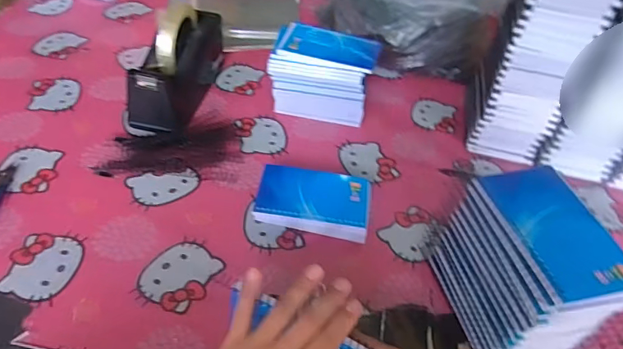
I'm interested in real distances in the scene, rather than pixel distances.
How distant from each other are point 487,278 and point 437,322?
0.093m

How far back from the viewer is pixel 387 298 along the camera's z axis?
496 millimetres

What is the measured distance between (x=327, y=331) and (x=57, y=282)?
11.90 inches

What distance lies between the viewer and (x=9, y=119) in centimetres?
64.8

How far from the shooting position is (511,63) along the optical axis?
0.577m

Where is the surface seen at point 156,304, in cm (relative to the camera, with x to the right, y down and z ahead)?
(-16.0, 13.4, 47.1)

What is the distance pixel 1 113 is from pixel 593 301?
75.1cm

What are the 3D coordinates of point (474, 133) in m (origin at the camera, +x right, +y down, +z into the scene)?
(0.235, -0.059, 0.667)

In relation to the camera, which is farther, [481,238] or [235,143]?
[235,143]

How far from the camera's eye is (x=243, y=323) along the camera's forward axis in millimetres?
374

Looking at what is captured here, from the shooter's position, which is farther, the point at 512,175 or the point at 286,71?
the point at 286,71

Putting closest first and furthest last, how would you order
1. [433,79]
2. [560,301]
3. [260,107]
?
[560,301] < [260,107] < [433,79]

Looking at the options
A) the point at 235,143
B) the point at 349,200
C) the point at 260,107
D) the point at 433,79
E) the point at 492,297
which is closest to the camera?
the point at 492,297

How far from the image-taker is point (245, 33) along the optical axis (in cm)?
89.6

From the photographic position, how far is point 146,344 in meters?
0.441

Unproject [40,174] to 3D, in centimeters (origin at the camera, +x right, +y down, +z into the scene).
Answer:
(-34.4, 0.0, 57.7)

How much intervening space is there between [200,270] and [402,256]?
232mm

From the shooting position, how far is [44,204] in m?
0.547

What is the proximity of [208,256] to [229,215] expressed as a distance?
0.066 m

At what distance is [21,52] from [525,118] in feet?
2.630

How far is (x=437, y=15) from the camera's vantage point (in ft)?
2.365

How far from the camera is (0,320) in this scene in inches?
17.20

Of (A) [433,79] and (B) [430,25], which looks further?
(A) [433,79]
